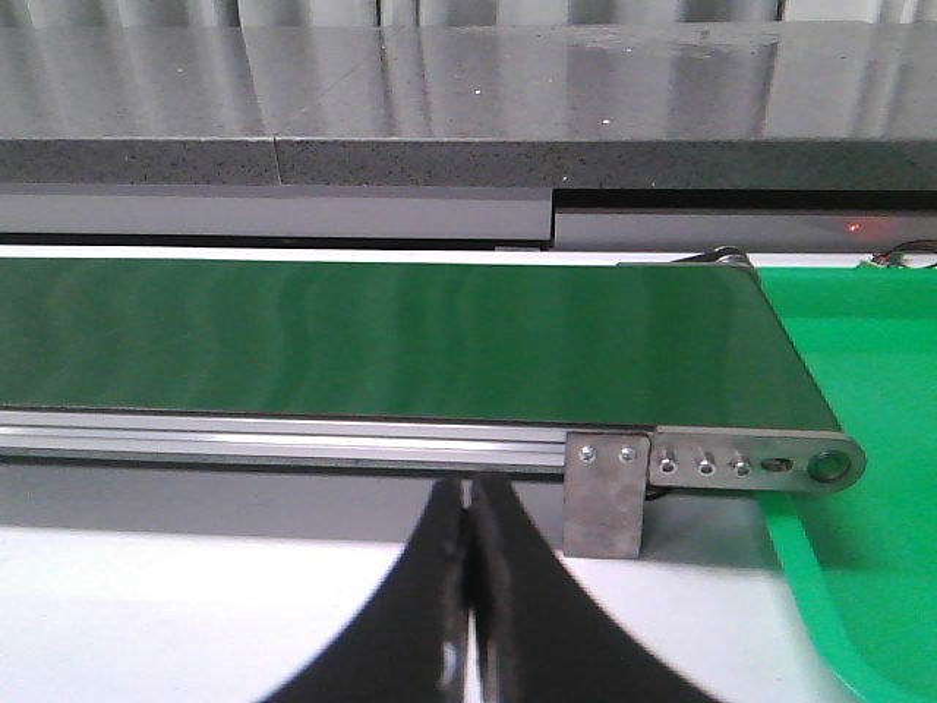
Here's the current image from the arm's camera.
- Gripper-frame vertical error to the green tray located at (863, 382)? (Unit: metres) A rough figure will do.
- 0.11 meters down.
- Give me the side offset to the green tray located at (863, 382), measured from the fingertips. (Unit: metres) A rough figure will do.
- 0.23 meters to the right.
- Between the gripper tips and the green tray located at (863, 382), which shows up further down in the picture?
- The gripper tips.
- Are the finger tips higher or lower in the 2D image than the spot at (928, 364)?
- Lower.
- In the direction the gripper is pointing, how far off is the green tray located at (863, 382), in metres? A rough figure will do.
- Approximately 0.29 meters.
